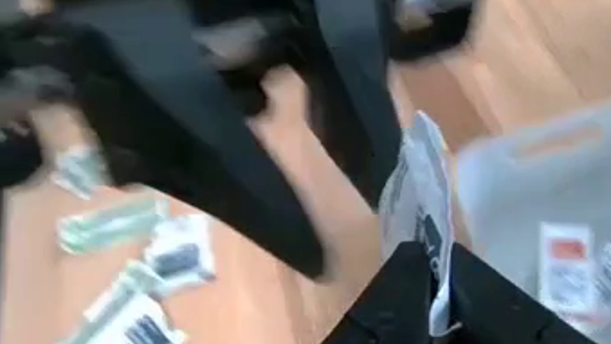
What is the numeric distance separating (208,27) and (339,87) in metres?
0.044

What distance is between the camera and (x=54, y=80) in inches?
6.28

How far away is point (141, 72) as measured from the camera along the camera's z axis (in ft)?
0.450

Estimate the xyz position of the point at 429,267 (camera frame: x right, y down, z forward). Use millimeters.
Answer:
(20, 15, 91)

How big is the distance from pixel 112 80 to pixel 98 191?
381 millimetres

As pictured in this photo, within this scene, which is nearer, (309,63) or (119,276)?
(309,63)

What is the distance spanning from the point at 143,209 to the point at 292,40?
1.090ft

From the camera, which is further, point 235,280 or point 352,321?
point 235,280

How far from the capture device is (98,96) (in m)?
0.149

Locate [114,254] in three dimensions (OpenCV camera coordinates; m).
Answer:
(-0.143, 0.063, 0.467)

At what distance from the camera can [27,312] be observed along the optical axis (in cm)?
46.3

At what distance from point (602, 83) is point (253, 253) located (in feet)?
0.959

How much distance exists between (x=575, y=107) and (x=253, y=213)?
0.359 metres

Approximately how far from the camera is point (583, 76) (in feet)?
1.403

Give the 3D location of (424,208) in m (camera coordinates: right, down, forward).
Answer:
(0.022, 0.007, 0.104)

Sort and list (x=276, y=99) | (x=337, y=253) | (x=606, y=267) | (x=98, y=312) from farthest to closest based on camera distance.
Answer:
(x=276, y=99)
(x=98, y=312)
(x=337, y=253)
(x=606, y=267)

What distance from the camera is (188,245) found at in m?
0.448

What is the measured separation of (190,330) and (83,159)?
19.4 cm

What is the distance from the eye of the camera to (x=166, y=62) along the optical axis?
0.139 metres

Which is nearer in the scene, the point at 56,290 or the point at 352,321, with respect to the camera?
the point at 352,321

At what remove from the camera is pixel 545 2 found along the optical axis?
1.562 feet

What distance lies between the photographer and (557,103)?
42.2 centimetres

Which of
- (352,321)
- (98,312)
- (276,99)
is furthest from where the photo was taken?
(276,99)
